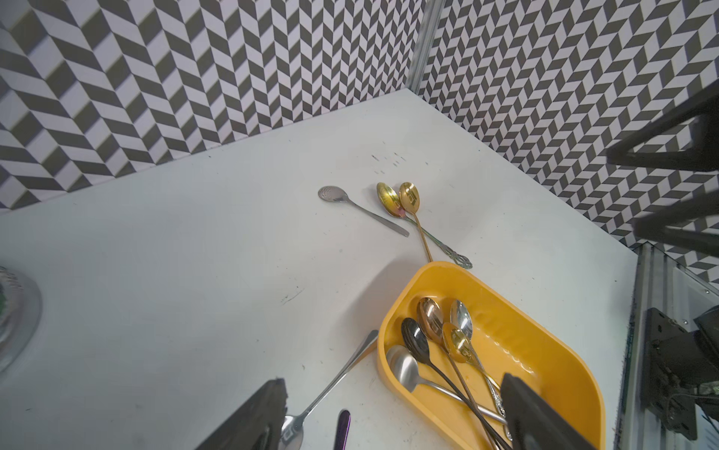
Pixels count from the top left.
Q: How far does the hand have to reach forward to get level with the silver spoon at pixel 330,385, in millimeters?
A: 118 millimeters from the fingertips.
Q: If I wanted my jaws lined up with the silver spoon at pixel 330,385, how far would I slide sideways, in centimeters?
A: Estimate: 5.6 centimeters to the left.
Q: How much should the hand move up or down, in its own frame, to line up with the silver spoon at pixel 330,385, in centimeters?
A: The gripper should go 16.8 centimeters down.
